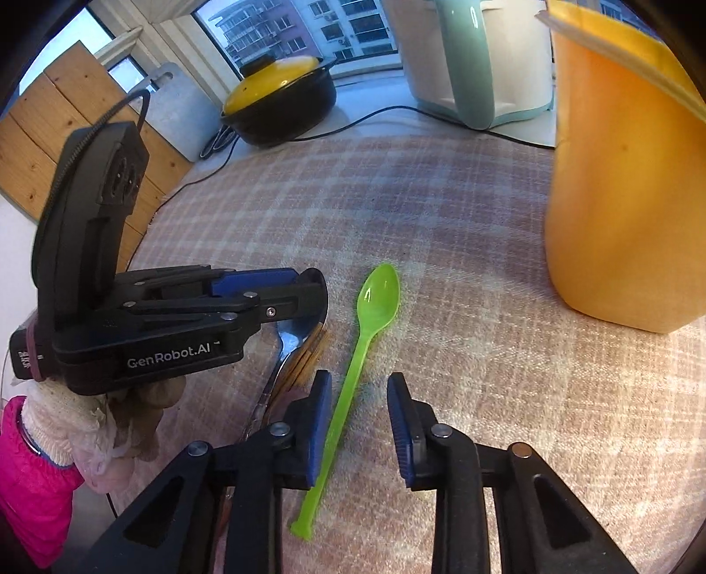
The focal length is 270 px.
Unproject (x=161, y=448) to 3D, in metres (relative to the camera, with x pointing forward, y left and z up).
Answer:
(0.176, 0.176, -0.129)

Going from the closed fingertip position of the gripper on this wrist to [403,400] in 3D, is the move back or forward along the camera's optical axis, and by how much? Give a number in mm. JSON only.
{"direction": "back", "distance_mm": 34}

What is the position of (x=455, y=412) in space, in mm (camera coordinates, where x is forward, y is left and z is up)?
(123, -50, -52)

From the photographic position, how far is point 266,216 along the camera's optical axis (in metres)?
0.237

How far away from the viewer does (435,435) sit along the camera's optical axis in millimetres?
75

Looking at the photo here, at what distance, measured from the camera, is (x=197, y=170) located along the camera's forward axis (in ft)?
1.293

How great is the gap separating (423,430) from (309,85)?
13.60 inches

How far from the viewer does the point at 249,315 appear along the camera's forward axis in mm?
116

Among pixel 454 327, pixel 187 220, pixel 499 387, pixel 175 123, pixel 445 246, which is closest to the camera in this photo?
pixel 499 387

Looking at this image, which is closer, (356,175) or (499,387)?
(499,387)

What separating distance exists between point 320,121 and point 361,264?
24.6 cm

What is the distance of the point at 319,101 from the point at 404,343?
30.8cm

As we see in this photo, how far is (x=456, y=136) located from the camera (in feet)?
0.655

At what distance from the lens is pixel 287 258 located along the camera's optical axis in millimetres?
203

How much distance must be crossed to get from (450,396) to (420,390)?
16 mm

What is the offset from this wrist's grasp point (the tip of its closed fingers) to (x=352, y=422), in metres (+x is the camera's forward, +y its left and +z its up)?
(0.009, 0.002, -0.026)

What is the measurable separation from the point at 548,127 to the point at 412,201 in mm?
183

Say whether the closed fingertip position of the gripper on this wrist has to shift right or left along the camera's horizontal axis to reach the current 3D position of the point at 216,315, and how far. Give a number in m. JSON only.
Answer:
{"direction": "left", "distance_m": 0.059}

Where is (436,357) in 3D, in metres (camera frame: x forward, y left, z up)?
(0.137, -0.043, -0.026)

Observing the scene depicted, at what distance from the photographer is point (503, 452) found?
7.0cm

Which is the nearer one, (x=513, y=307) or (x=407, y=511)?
(x=407, y=511)

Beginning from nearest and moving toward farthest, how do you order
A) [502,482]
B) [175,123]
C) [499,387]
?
[502,482]
[499,387]
[175,123]

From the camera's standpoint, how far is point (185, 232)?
29.5cm

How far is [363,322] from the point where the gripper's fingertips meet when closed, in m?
0.037

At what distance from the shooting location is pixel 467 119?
176 mm

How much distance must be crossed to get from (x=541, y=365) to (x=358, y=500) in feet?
0.392
